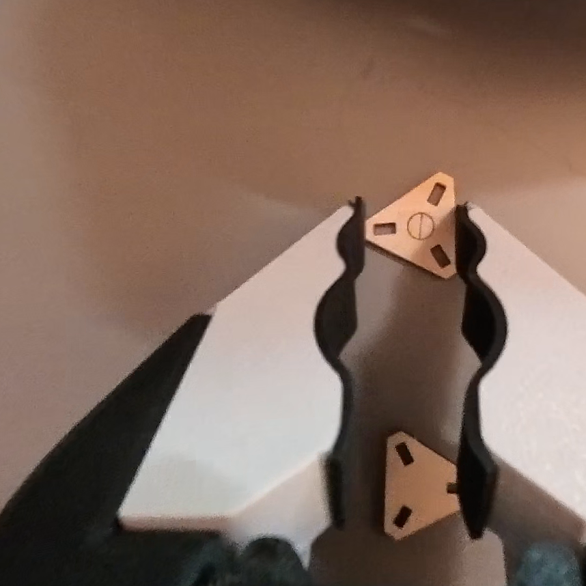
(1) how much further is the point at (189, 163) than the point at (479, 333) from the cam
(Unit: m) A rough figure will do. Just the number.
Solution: 0.07
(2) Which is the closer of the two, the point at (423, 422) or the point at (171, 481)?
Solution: point at (171, 481)
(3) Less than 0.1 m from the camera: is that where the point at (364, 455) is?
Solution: no
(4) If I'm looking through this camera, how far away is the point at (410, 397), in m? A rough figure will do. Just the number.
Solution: 0.16
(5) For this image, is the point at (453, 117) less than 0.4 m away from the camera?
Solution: yes
